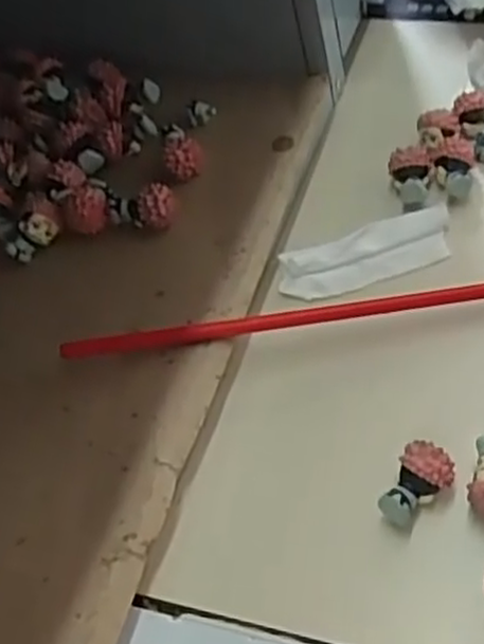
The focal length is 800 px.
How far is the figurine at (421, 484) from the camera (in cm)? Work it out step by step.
Edge pixels: (437, 445), (396, 528)
Real span ≈ 3.2 cm
Span in the image = √((437 - 396)² + (528 - 445)²) = 93 px
Depth = focal length · real span / span in the image = 800 · 3.2 / 93 = 27.5 cm
